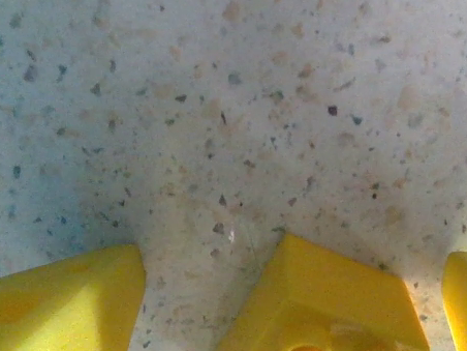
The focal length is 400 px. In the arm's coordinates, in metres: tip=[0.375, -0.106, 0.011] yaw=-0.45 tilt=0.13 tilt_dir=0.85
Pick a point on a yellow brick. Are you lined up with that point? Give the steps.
Yellow brick: at (317, 316)
Spot straight below the gripper: (291, 271)
Offset right in the picture ~ 0.004 m
Offset up in the picture ~ 0.008 m, after correcting for the viewing angle (in raw pixels, the point is below the landing spot)
Picture right, in the arm's axes = (cos(yaw), sin(yaw)) = (cos(-0.45), sin(-0.45)) = (0.900, -0.435)
Picture up, in the arm's axes = (-sin(yaw), cos(yaw)) = (0.435, 0.900)
Move = offset right * picture right + offset up * picture up = 0.004 * (0.900, -0.435) + 0.008 * (0.435, 0.900) = (0.007, 0.005) m
Goal = tip + move = (0.375, -0.106) + (0.007, 0.005) = (0.382, -0.101) m
Length of the move = sqrt(0.007**2 + 0.005**2) = 0.009 m
Lined up (within 0.02 m)? 0.009 < 0.02, so yes
